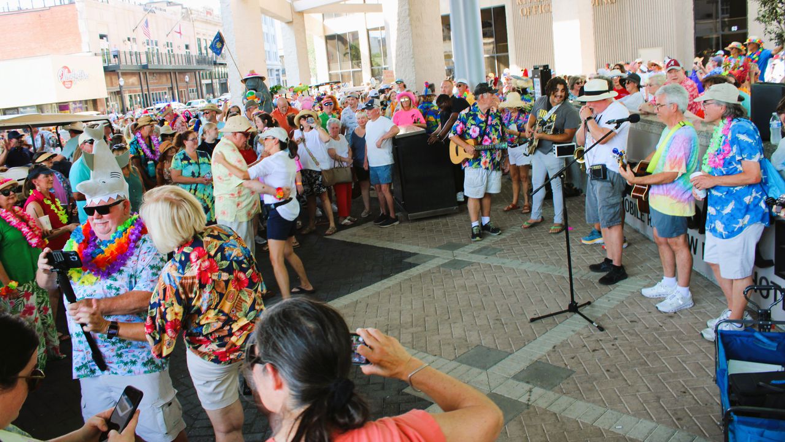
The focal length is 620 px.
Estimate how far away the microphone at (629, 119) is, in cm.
538.7
